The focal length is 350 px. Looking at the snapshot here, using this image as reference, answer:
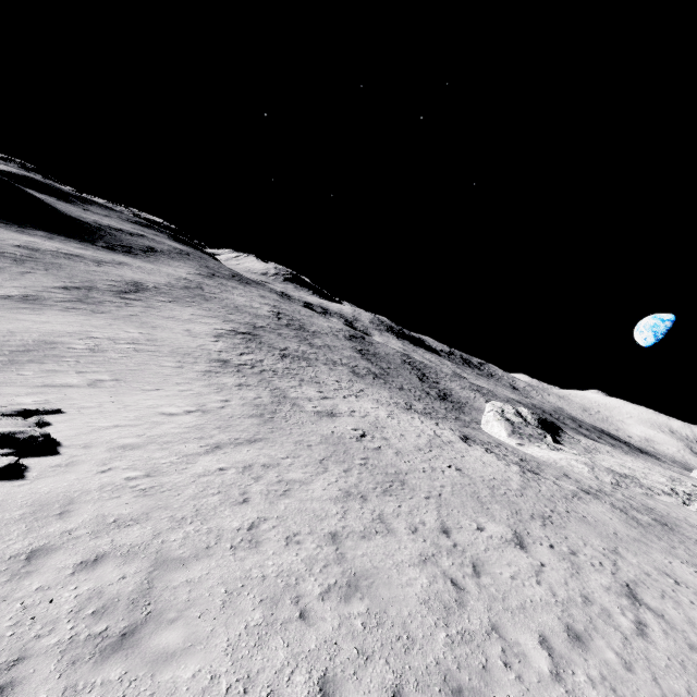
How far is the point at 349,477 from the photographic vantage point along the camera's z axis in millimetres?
13625

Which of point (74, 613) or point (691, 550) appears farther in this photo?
point (691, 550)

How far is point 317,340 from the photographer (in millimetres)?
70688

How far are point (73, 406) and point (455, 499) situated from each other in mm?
16789

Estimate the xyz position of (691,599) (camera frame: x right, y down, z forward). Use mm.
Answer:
(11003, 8064, 11195)

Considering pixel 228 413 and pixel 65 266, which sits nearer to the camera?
pixel 228 413

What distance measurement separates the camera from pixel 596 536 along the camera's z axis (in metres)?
14.8

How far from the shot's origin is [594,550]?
13.1 meters

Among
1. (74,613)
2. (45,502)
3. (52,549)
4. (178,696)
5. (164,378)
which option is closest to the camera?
(178,696)

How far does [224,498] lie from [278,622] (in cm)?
437

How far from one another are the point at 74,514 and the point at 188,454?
4.43 metres

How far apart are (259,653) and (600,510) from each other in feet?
69.9

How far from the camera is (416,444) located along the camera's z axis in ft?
74.2

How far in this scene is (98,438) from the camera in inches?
483

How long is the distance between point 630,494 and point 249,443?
3253 centimetres

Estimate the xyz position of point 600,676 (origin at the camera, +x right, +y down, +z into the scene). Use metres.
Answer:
(4.93, 6.42, 6.82)

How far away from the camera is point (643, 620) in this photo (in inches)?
362

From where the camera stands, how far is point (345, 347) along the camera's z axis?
75.2 m

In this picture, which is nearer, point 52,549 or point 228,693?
point 228,693

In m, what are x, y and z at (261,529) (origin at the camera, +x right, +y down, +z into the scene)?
(-2.18, 4.57, 8.79)

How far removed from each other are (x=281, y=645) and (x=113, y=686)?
2356mm

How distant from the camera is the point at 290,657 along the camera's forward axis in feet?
18.4

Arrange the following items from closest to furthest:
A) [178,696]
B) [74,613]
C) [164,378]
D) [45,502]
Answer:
[178,696]
[74,613]
[45,502]
[164,378]
